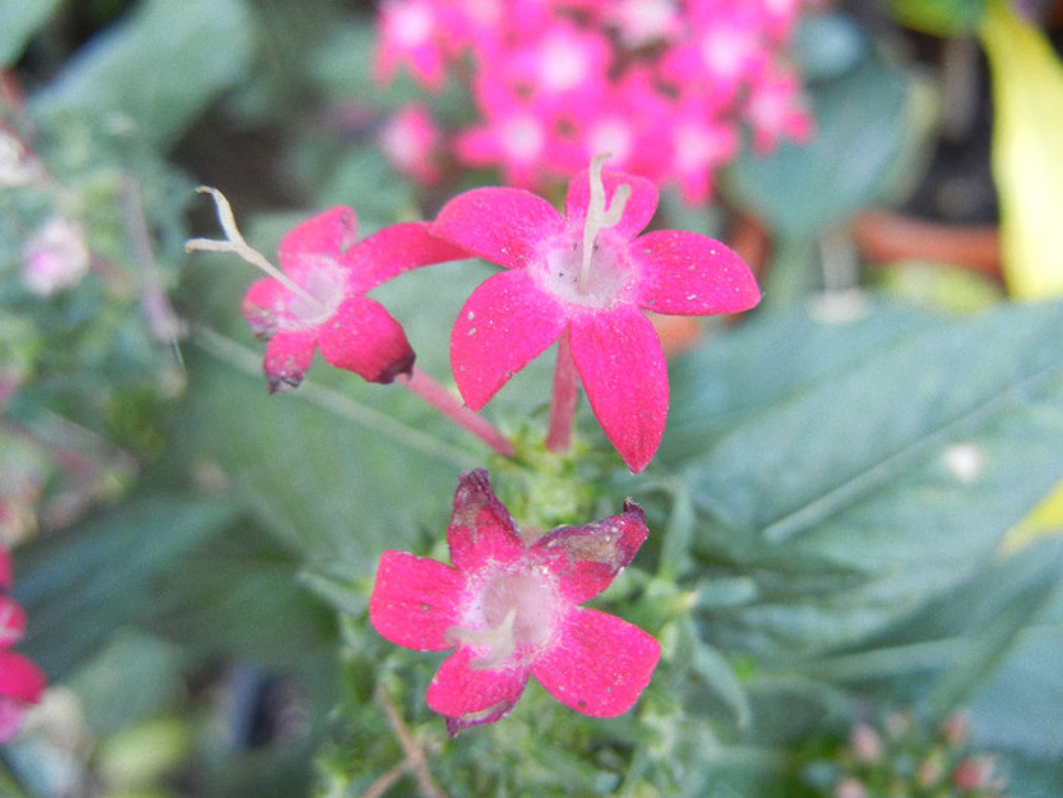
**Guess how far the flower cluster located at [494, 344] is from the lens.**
about 6.0 centimeters

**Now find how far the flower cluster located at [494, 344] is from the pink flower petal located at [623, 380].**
about 0.6 centimeters

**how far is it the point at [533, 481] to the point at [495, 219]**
about 1.6 centimeters

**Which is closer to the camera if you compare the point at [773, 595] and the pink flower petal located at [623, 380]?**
the pink flower petal located at [623, 380]

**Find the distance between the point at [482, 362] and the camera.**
about 6.0 centimeters

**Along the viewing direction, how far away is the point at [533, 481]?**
about 7.3 centimeters

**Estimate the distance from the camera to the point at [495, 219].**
about 6.4 centimeters

